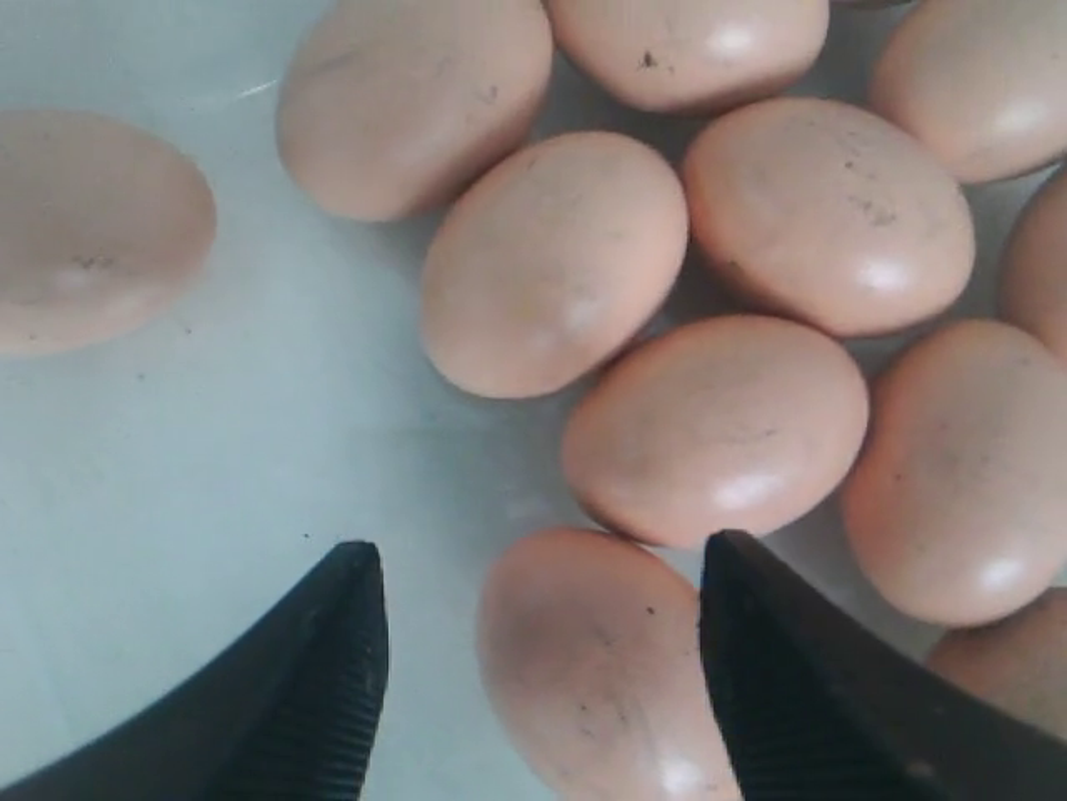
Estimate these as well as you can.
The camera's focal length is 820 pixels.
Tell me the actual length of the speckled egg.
About 2.2 inches
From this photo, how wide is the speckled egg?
About 1.5 inches
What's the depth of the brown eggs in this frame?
About 5.2 inches
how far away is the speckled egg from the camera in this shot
About 5.7 inches
